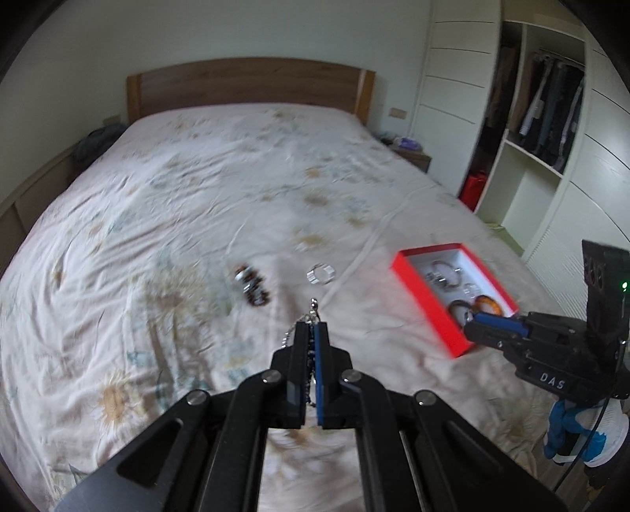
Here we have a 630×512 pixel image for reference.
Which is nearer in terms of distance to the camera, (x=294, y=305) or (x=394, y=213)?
(x=294, y=305)

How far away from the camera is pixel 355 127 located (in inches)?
51.48

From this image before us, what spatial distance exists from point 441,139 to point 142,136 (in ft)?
6.769

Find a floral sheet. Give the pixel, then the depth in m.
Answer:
(204, 186), 0.562 m

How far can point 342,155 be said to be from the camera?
91.9 centimetres

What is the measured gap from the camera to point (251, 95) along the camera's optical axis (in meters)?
1.344

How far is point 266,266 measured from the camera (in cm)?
39.0

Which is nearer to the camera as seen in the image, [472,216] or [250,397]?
[250,397]

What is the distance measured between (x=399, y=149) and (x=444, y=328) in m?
1.729

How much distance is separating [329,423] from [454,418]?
4.0 cm

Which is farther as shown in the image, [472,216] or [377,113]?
[377,113]

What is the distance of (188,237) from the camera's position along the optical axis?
412mm

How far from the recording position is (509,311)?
354mm

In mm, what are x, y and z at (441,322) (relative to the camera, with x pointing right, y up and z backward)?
(191, -84, -312)

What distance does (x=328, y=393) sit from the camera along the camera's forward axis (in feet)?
0.239

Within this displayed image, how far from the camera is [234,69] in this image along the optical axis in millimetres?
1182

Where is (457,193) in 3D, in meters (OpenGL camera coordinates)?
(1.079, 0.530, -1.500)

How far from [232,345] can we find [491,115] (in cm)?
185.9
